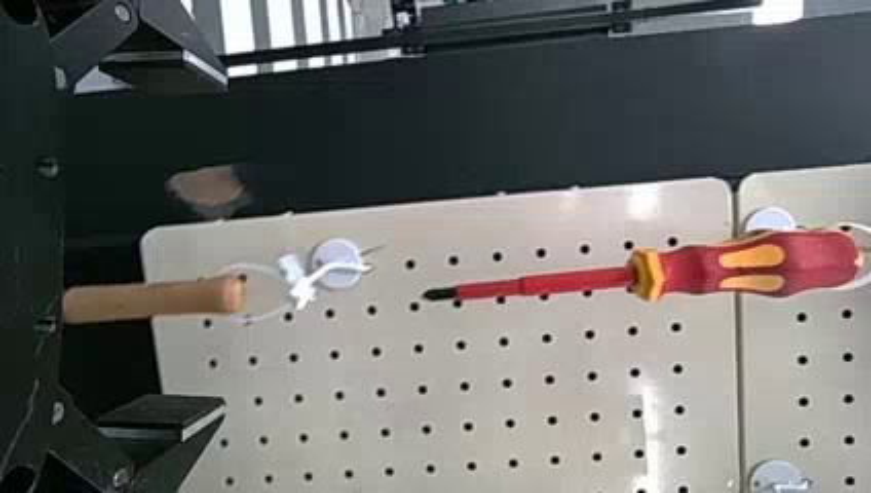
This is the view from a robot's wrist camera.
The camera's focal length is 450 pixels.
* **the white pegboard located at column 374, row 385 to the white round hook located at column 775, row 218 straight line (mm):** 289
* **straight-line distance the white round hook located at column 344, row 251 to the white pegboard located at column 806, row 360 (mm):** 322
